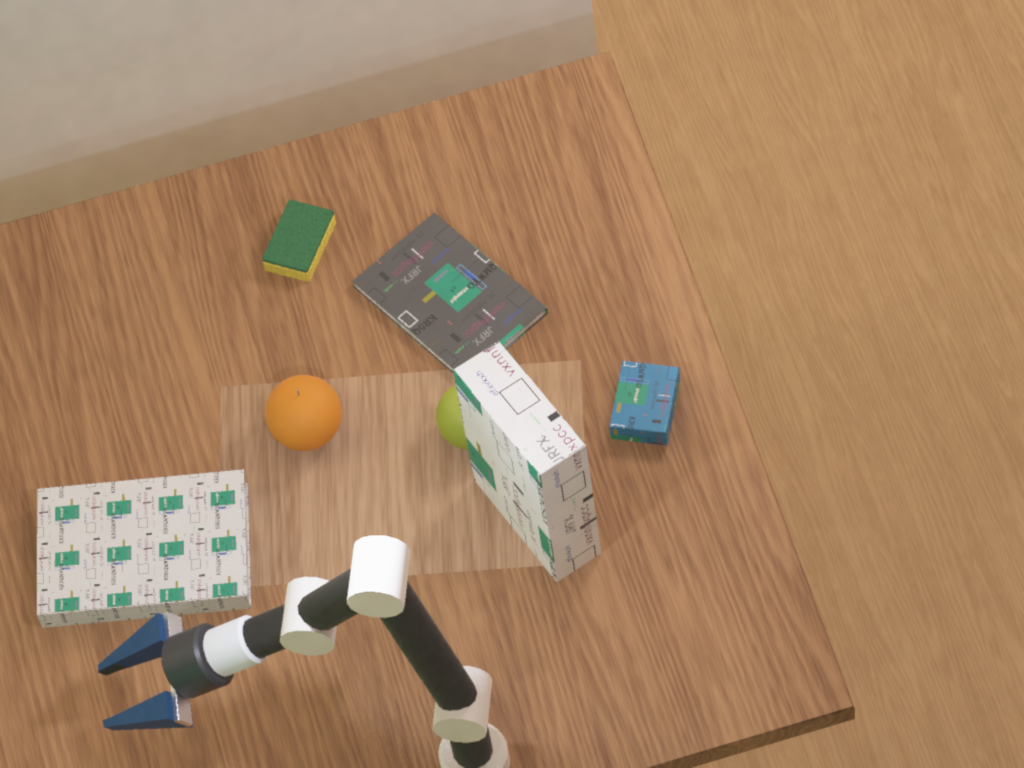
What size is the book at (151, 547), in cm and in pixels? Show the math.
Actual size ≈ 23.0 cm
Endpoints: (37, 558), (248, 538)
Size in pixels = √((248 - 37)² + (558 - 538)²) = 212 px
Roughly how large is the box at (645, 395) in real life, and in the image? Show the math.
Actual size ≈ 9.0 cm
Endpoints: (637, 441), (652, 364)
Size in pixels = √((652 - 637)² + (441 - 364)²) = 78 px
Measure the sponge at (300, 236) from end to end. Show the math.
Actual size ≈ 9.1 cm
Endpoints: (283, 274), (314, 205)
Size in pixels = √((314 - 283)² + (274 - 205)²) = 76 px
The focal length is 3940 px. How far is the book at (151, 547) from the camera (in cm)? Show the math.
Distance = focal length · actual size / size in pixels = 3940 · 23.0 / 212 = 427.5 cm
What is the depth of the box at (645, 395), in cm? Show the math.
Distance = focal length · actual size / size in pixels = 3940 · 9.0 / 78 = 454.6 cm
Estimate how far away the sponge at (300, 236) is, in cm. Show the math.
Distance = focal length · actual size / size in pixels = 3940 · 9.1 / 76 = 471.8 cm
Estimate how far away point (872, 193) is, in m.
5.455
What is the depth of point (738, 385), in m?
5.315
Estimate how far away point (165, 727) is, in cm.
402.4
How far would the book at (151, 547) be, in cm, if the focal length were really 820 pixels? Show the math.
Distance = focal length · actual size / size in pixels = 820 · 23.0 / 212 = 89.0 cm
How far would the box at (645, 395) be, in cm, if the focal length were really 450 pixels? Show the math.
Distance = focal length · actual size / size in pixels = 450 · 9.0 / 78 = 51.9 cm
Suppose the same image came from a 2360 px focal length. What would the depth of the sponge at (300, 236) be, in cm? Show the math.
Distance = focal length · actual size / size in pixels = 2360 · 9.1 / 76 = 282.6 cm
